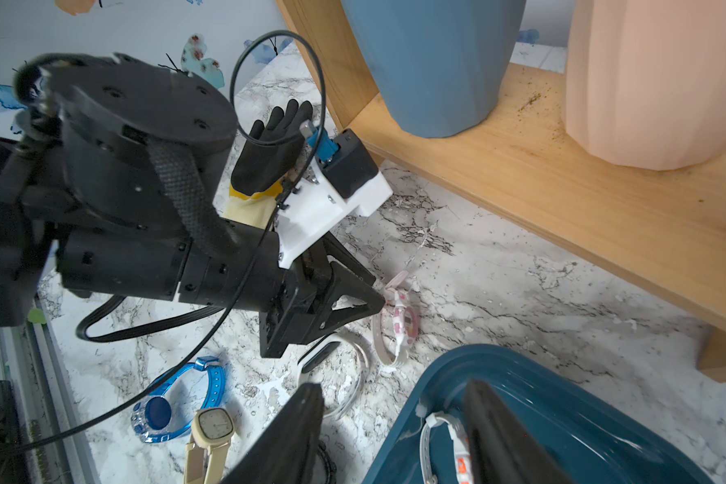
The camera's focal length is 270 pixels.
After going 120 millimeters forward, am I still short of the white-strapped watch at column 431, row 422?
no
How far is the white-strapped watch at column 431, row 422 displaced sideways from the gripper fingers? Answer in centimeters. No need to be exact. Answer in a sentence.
Measured sideways from the fingers, the position of the white-strapped watch at column 431, row 422 is 3 centimeters right.
